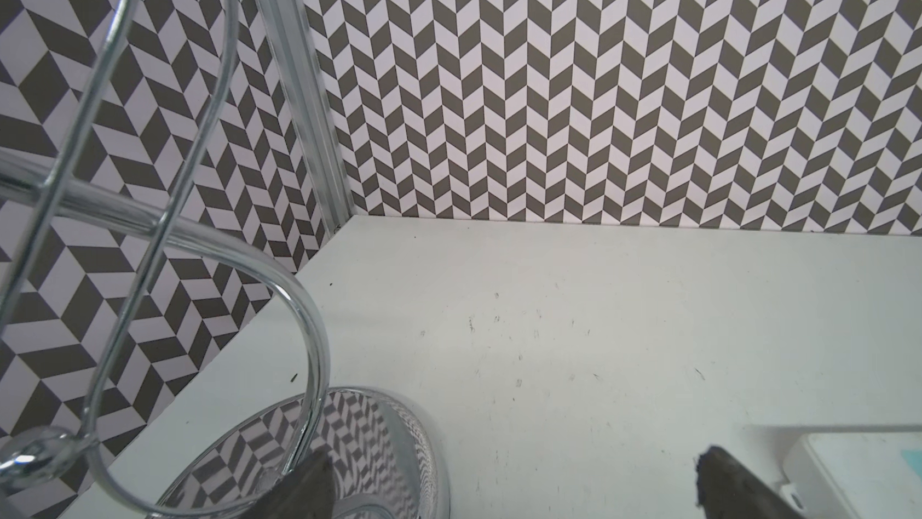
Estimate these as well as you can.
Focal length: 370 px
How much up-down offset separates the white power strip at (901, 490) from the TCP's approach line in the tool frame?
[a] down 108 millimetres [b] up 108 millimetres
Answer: [a] down 108 millimetres
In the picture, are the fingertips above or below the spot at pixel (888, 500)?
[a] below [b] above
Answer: [b] above
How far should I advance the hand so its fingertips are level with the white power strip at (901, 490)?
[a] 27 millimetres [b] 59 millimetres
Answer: [b] 59 millimetres
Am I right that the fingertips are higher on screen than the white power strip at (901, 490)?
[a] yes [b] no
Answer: [a] yes
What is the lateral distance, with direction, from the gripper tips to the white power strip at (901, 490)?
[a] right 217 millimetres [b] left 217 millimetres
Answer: [a] right 217 millimetres
